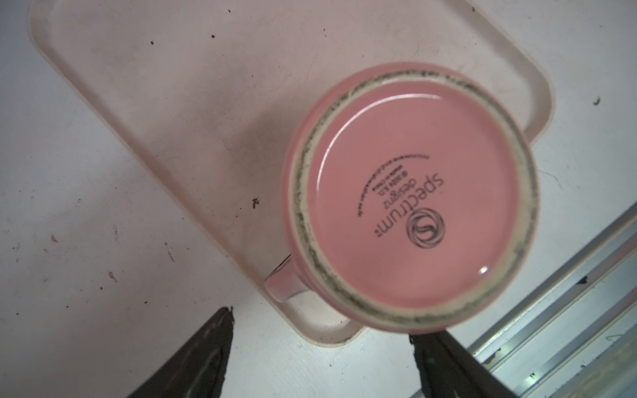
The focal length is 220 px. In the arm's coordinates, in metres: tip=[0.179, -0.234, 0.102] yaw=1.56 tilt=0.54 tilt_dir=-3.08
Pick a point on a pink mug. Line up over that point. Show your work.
Pink mug: at (410, 196)
Where the gripper would land: (323, 268)
Error right in the picture ≈ 0.029 m
Error up in the picture ≈ 0.048 m
Picture right, in the arm's axes = (cos(yaw), sin(yaw)) = (cos(1.56), sin(1.56)) = (0.011, 1.000)
Picture up, in the arm's axes = (-sin(yaw), cos(yaw)) = (-1.000, 0.011)
Move = error right · picture right + error up · picture up = 0.029 · (0.011, 1.000) + 0.048 · (-1.000, 0.011) = (-0.048, 0.030) m
Goal = tip + move = (0.179, -0.234) + (-0.048, 0.030) = (0.131, -0.204) m
Distance to move = √((-0.048)² + 0.030²) = 0.057 m
Lined up before the move (within 0.02 m)? 0.057 ≥ 0.02, so no
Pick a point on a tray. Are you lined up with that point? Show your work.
Tray: at (173, 120)
Where the gripper would land: (323, 268)
Error right in the picture ≈ -0.131 m
Error up in the picture ≈ 0.121 m
Picture right, in the arm's axes = (cos(yaw), sin(yaw)) = (cos(1.56), sin(1.56)) = (0.011, 1.000)
Picture up, in the arm's axes = (-sin(yaw), cos(yaw)) = (-1.000, 0.011)
Move = error right · picture right + error up · picture up = -0.131 · (0.011, 1.000) + 0.121 · (-1.000, 0.011) = (-0.122, -0.130) m
Goal = tip + move = (0.179, -0.234) + (-0.122, -0.130) = (0.057, -0.364) m
Distance to move = √((-0.122)² + (-0.130)²) = 0.178 m
Lined up (within 0.02 m)? 0.178 ≥ 0.02, so no
